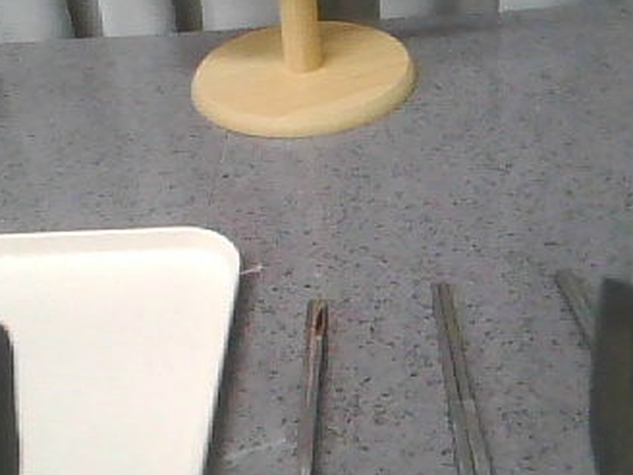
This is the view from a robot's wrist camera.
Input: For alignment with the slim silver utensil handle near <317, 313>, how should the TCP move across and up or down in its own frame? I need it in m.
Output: Right: 0.007 m, down: 0.161 m.
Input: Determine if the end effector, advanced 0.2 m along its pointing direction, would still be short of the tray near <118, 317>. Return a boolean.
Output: True
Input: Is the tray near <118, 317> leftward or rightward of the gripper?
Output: Left.
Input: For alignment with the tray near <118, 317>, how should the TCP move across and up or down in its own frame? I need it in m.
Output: Left: 0.085 m, down: 0.168 m.
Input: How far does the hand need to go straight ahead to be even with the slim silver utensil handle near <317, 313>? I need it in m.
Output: 0.274 m.
